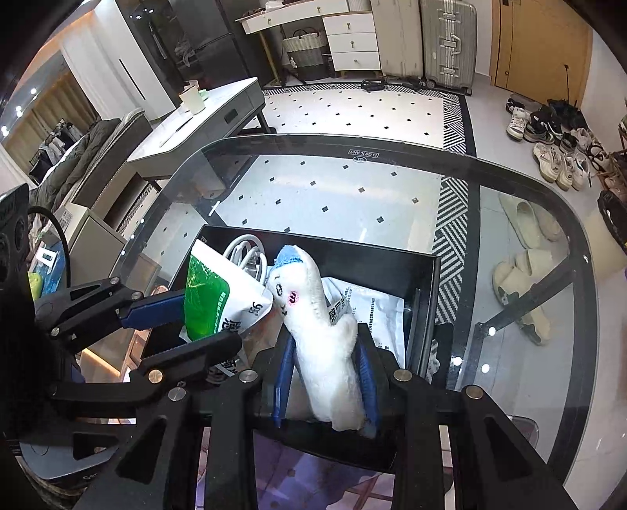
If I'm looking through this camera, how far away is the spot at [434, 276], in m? 0.122
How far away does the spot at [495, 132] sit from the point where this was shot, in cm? 86.9
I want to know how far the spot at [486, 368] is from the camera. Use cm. 31.5
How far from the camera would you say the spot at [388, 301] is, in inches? 6.9
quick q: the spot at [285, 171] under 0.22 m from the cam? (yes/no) no
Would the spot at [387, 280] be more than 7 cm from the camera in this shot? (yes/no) yes
